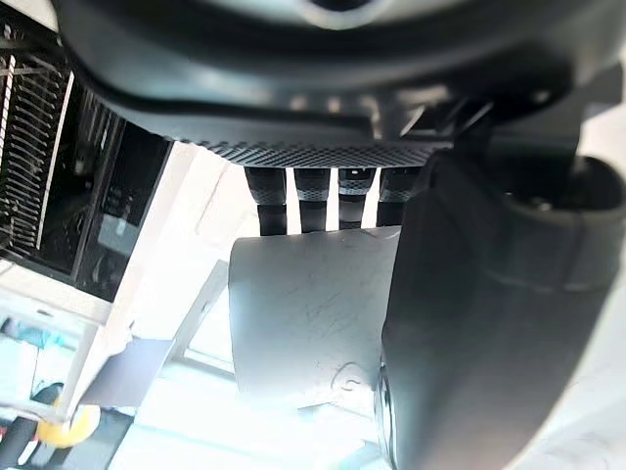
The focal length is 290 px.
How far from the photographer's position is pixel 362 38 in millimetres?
39

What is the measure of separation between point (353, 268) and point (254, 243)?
1.61 inches

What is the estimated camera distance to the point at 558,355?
0.136ft

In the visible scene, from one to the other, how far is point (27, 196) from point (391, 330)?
0.913 metres

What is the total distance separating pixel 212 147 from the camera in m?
0.066

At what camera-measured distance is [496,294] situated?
0.041m

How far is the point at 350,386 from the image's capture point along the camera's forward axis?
9.9 centimetres

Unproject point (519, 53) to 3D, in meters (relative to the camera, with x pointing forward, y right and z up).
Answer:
(0.039, 0.025, 0.026)

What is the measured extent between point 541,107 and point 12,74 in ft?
2.668

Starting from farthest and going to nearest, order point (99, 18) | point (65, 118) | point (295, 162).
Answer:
point (65, 118)
point (295, 162)
point (99, 18)

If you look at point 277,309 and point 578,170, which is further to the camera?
point 277,309

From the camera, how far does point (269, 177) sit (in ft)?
0.386

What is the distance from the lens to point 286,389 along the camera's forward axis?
10.3 centimetres

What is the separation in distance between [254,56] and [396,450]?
0.087 meters

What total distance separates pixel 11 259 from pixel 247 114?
104.1cm

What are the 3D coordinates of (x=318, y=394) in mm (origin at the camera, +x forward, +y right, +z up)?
(103, -4, -51)

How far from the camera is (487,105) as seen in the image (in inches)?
1.81

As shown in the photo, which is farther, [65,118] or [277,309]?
[65,118]

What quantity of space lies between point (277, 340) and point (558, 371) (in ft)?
0.257

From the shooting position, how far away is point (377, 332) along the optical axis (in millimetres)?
100

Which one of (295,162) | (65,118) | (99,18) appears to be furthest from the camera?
(65,118)

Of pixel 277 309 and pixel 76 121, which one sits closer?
pixel 277 309

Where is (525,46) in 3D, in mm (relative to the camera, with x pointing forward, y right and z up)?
(38, 26, 26)
